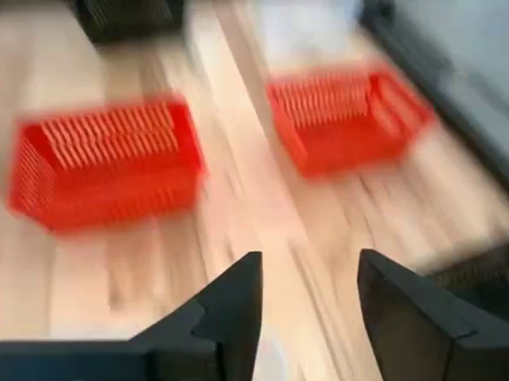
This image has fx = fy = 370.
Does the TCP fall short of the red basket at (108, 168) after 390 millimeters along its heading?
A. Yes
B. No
B.
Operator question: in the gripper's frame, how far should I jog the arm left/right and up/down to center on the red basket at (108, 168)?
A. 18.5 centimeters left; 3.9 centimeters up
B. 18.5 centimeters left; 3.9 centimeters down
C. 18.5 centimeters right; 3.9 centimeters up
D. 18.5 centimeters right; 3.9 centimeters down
B.
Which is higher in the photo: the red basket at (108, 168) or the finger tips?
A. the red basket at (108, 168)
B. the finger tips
A.
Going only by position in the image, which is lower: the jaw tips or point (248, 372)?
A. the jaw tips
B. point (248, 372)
B.
